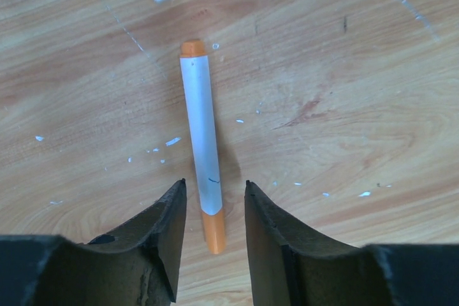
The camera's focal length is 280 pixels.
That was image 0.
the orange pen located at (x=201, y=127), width Around 1.4 cm.
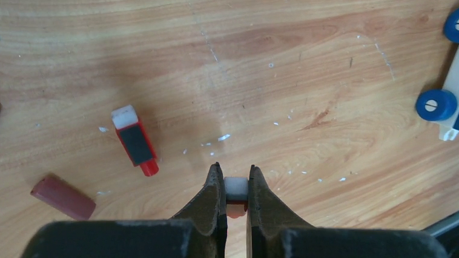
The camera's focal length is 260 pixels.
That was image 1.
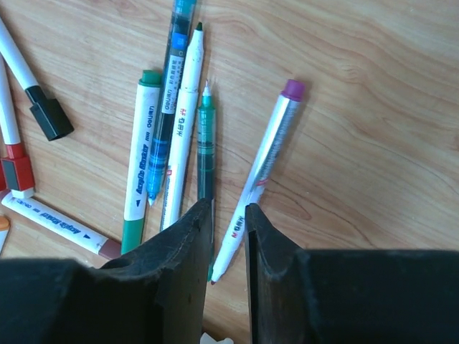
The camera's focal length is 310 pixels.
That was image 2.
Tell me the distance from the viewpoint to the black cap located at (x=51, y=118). Around 18.6 cm.
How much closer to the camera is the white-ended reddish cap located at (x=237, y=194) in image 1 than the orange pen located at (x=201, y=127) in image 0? 3.2 cm.
